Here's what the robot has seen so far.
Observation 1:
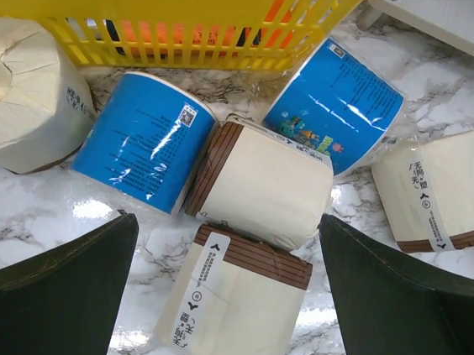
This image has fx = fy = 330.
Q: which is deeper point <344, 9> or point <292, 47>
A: point <292, 47>
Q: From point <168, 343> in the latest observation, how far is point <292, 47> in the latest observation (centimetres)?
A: 30.0
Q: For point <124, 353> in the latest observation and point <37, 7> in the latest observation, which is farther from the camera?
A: point <124, 353> in the latest observation
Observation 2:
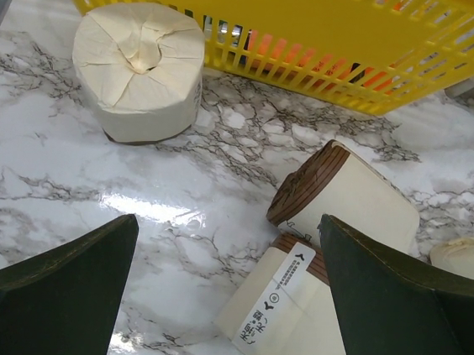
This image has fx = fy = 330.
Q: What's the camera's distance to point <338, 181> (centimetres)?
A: 28.7
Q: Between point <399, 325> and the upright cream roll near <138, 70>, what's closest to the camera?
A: point <399, 325>
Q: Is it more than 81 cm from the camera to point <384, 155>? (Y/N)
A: N
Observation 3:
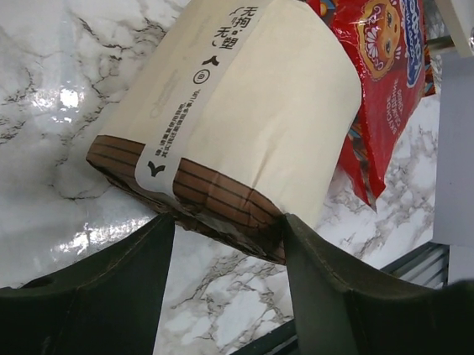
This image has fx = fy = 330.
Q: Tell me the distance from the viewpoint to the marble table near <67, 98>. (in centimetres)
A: 17.9
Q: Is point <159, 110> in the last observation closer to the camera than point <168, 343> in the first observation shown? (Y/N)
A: Y
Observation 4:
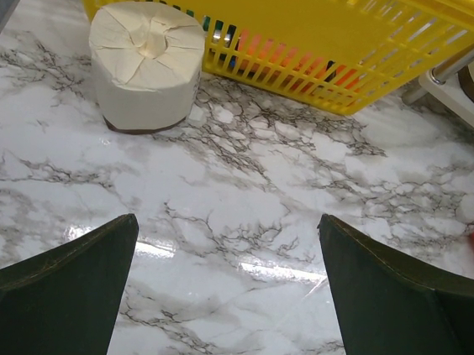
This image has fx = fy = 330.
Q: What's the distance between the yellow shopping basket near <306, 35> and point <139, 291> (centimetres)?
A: 32.8
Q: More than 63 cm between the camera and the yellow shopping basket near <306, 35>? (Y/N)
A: N
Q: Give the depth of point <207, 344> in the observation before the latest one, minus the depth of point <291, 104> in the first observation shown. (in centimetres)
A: -5.8
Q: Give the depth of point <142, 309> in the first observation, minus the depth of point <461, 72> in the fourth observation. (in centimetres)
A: -14.2
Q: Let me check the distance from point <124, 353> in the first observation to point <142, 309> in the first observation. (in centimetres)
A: 4.7
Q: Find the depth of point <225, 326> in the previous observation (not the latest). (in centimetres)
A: 26.8
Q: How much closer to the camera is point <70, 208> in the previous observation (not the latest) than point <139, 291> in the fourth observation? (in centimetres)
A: 16.8
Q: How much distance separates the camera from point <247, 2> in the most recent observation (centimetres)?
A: 32.6
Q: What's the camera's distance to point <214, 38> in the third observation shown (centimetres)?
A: 15.1
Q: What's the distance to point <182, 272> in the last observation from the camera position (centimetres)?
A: 36.9
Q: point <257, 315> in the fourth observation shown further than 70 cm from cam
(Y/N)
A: N
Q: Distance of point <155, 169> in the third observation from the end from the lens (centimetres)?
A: 37.7
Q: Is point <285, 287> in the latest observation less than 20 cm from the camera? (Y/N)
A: N
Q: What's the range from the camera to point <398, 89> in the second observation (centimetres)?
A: 35.2
